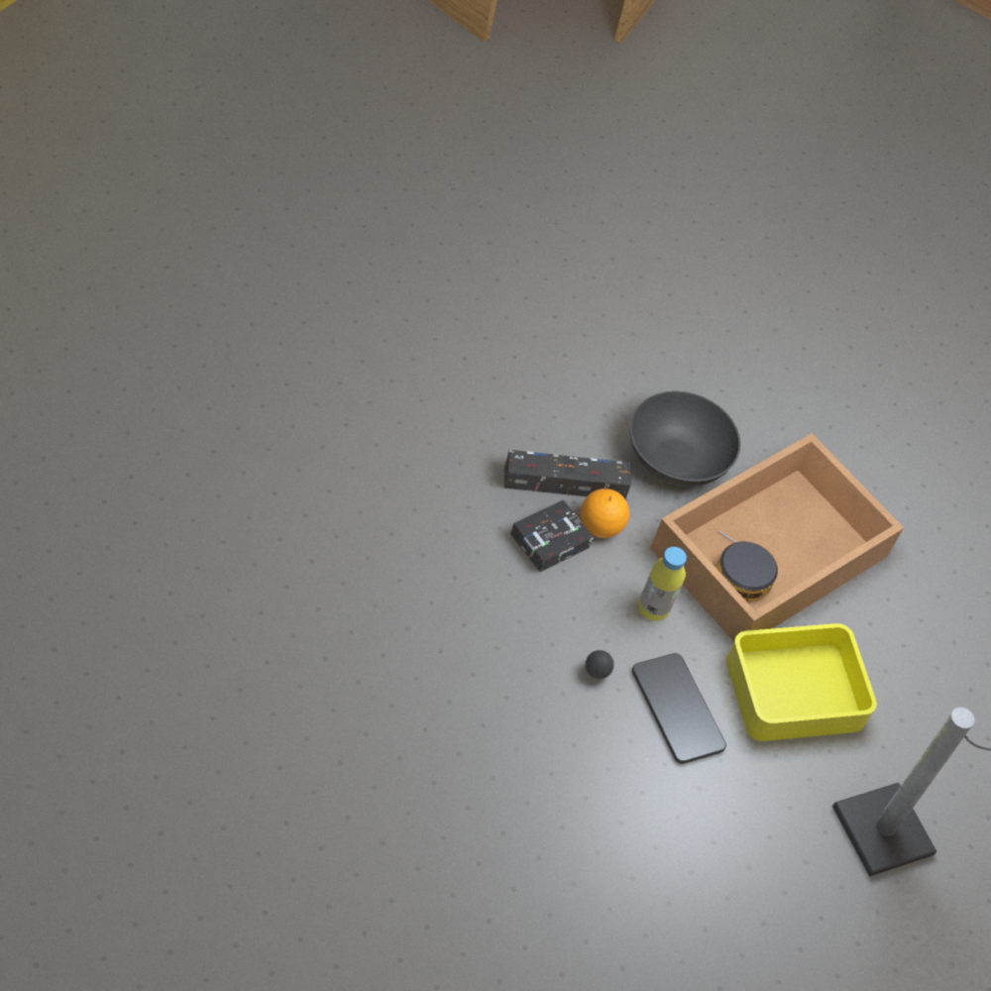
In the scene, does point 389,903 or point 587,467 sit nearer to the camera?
point 389,903

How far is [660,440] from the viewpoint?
2964 millimetres

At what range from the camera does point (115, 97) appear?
320.8cm

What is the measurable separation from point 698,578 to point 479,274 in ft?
2.134

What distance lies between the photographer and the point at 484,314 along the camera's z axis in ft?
10.044

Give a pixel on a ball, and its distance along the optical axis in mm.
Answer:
(600, 664), 2674 mm

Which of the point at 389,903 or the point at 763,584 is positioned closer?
the point at 389,903

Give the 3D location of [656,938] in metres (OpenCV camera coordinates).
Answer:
(0.203, 0.560, 2.490)

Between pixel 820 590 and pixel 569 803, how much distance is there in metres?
0.507

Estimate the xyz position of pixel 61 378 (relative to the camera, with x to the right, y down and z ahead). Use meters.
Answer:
(-0.628, -0.170, 2.856)

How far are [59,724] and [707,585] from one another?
0.904 m

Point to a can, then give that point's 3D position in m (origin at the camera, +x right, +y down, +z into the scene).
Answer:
(748, 569), at (0.360, 0.105, 2.808)

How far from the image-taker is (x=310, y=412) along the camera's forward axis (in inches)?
113.91

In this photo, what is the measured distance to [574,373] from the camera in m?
3.021

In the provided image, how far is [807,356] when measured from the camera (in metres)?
3.121

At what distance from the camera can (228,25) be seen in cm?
335.3

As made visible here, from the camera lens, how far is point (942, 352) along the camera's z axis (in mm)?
3174

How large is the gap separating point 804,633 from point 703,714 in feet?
0.634

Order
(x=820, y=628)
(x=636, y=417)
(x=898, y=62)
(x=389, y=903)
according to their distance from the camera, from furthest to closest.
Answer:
(x=898, y=62)
(x=636, y=417)
(x=820, y=628)
(x=389, y=903)
